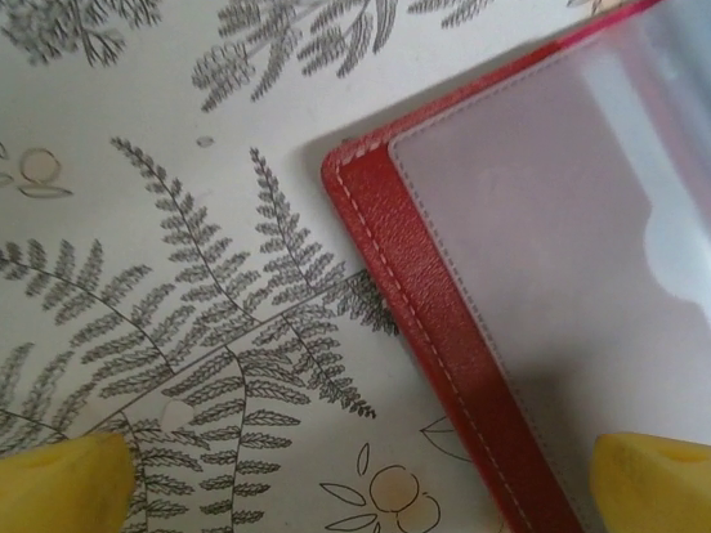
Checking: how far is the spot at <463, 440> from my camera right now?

about 106 mm

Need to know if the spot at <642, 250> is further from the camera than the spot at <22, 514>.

yep

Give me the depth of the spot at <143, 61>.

about 105 mm

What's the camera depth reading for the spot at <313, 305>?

about 107 mm

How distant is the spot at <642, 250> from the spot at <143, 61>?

about 113 mm

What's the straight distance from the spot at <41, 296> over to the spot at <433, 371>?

about 82 mm

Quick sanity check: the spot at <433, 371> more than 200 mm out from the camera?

nope

